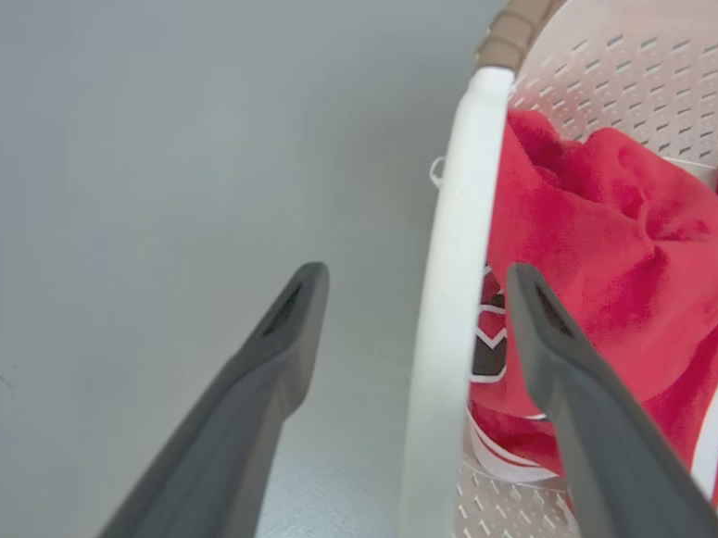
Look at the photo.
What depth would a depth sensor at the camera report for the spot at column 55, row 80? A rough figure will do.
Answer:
About 24 cm.
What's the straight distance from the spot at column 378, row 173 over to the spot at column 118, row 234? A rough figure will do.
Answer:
About 14 cm.
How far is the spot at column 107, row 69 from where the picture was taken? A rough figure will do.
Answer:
About 24 cm.
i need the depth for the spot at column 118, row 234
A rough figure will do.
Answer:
About 25 cm.
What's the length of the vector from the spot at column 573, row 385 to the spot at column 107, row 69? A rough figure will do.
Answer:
About 27 cm.
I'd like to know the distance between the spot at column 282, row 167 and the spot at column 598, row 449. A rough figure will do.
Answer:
About 21 cm.
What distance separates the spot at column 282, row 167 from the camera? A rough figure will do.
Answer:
About 24 cm.
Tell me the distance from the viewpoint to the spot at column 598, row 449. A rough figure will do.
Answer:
About 7 cm.
